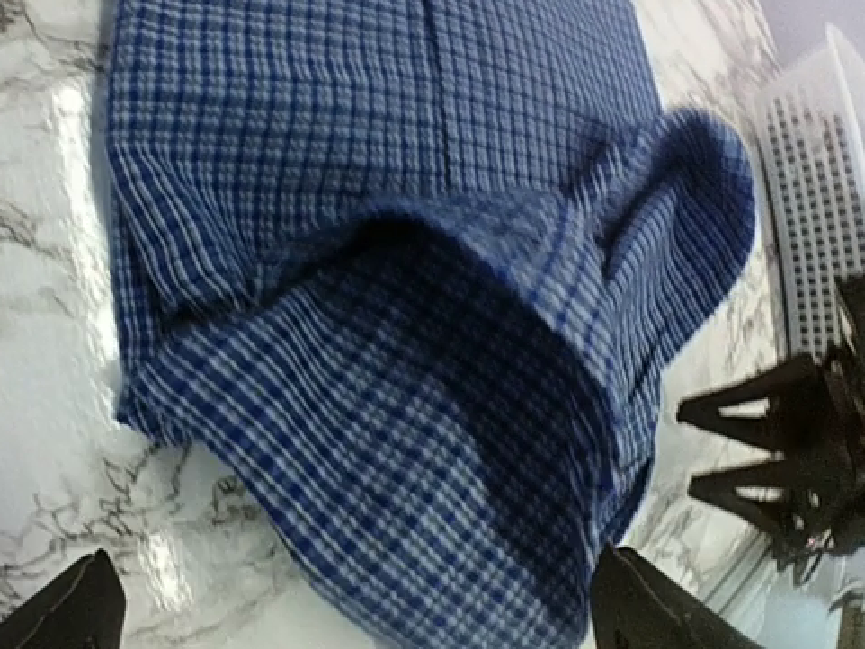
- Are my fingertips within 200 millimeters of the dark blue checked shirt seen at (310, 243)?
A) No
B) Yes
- B
